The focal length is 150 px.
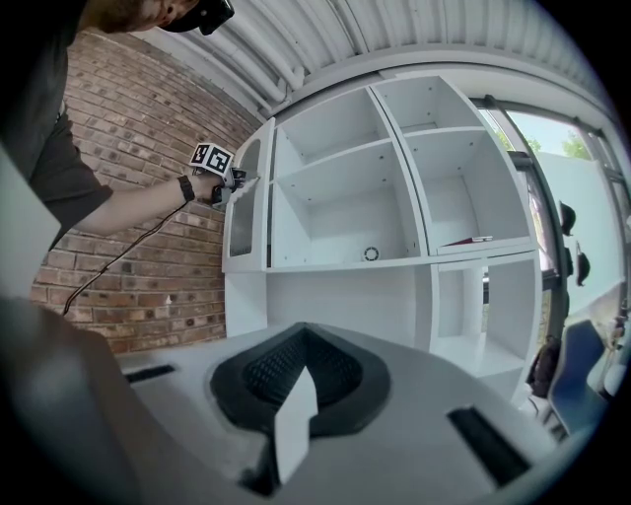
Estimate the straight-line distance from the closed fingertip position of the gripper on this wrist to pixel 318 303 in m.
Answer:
0.558

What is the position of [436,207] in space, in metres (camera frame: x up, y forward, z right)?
(0.161, 0.435, 0.455)

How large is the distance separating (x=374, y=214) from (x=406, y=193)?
236mm

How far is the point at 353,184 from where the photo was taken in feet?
1.732

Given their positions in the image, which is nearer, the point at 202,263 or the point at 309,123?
the point at 309,123

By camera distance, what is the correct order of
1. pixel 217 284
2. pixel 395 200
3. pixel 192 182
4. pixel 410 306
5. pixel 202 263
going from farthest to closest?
pixel 217 284 > pixel 202 263 > pixel 395 200 > pixel 410 306 > pixel 192 182

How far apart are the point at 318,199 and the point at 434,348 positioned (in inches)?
25.08

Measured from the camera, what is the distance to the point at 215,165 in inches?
11.67

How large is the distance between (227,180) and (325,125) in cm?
51.7

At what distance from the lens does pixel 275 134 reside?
0.567 m

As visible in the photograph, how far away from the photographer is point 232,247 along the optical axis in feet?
1.900

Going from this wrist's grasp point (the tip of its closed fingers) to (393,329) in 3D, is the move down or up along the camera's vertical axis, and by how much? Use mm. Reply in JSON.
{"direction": "down", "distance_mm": 241}

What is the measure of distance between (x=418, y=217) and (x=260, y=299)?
744 millimetres

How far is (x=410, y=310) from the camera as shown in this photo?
0.462 m

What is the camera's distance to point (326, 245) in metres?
0.628

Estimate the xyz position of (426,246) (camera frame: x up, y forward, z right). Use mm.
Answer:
(12, 263, 239)

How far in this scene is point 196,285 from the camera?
57.0cm

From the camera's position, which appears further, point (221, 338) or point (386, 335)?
point (221, 338)

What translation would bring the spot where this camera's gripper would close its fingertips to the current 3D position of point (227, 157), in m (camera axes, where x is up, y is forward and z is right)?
(0.292, 0.203, -0.205)

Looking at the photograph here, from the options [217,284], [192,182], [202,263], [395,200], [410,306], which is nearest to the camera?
[192,182]

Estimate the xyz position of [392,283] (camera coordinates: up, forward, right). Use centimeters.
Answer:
(-11.8, 50.5, 30.4)

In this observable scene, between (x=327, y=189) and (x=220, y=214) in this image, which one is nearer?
(x=327, y=189)

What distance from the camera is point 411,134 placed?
0.920 ft

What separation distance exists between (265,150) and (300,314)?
0.709 m

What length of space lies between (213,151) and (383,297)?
0.697 metres

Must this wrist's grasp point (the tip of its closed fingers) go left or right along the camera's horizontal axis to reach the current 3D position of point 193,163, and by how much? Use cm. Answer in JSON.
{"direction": "left", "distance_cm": 29.0}

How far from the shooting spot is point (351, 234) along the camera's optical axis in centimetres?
58.4
